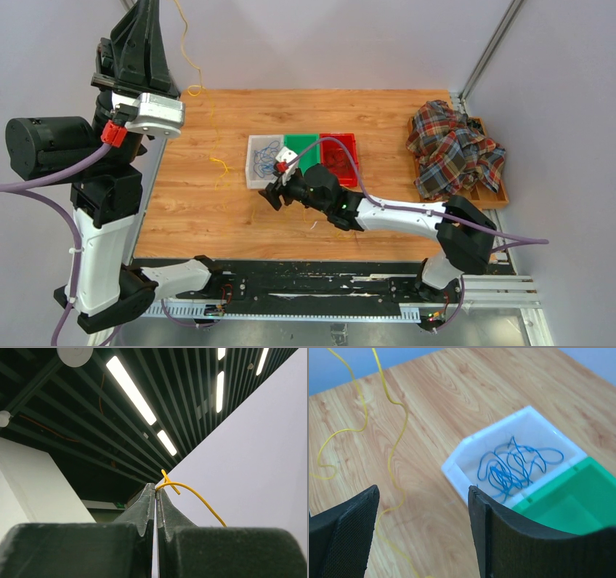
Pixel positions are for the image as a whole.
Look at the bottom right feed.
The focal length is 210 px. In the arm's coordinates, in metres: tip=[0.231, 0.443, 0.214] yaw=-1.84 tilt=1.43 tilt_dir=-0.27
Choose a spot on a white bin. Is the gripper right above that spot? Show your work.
White bin: at (456, 472)
Going straight down, the gripper lands at: (429, 546)
Offset right in the picture ≈ 0.044 m
Offset up in the picture ≈ 0.105 m
Picture right, in the arm's axes = (cos(yaw), sin(yaw)) = (cos(-1.84), sin(-1.84)) = (-0.266, -0.964)
Picture up, in the arm's axes = (-sin(yaw), cos(yaw)) = (0.964, -0.266)
Move = offset right × picture right + offset up × picture up = 0.044 × (-0.266, -0.964) + 0.105 × (0.964, -0.266) = (0.090, -0.070) m
Target = tip + move = (0.231, 0.443) + (0.090, -0.070) = (0.321, 0.373) m
Distance to move = √(0.090² + (-0.070)²) = 0.114 m
Lined up (within 0.02 m)? 0.114 ≥ 0.02, so no
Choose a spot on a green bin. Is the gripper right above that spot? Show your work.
Green bin: at (598, 494)
Going straight down, the gripper lands at: (429, 546)
Offset right in the picture ≈ 0.251 m
Offset up in the picture ≈ 0.064 m
Picture right, in the arm's axes = (cos(yaw), sin(yaw)) = (cos(-1.84), sin(-1.84)) = (-0.266, -0.964)
Picture up, in the arm's axes = (-sin(yaw), cos(yaw)) = (0.964, -0.266)
Move = offset right × picture right + offset up × picture up = 0.251 × (-0.266, -0.964) + 0.064 × (0.964, -0.266) = (-0.005, -0.259) m
Target = tip + move = (0.231, 0.443) + (-0.005, -0.259) = (0.226, 0.184) m
Distance to move = √((-0.005)² + (-0.259)²) = 0.259 m
Lined up (within 0.02 m)? 0.259 ≥ 0.02, so no
